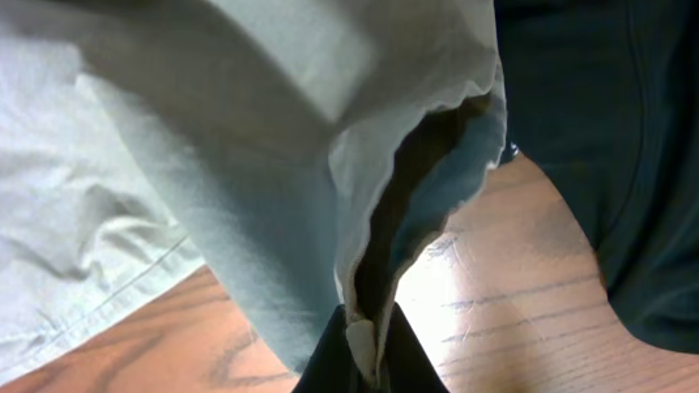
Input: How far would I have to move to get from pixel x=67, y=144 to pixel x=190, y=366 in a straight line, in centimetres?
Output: 16.0 cm
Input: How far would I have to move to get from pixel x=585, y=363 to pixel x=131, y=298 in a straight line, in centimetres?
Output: 29.0 cm
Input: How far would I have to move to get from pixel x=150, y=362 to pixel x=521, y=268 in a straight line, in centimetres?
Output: 24.8 cm
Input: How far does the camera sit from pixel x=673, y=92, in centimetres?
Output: 18.3 cm
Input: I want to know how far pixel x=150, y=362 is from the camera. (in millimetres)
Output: 291 mm
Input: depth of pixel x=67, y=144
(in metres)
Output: 0.243 m
